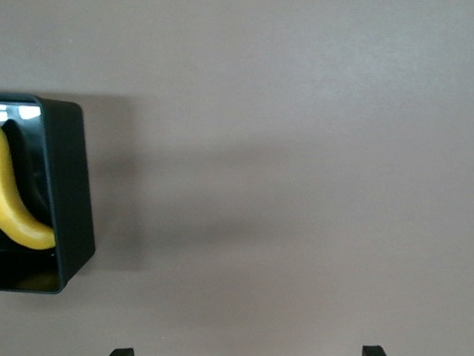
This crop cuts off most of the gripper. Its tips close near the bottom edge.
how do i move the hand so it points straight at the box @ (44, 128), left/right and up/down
left: 24.3 centimetres; up: 12.4 centimetres
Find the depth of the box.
42.4 centimetres
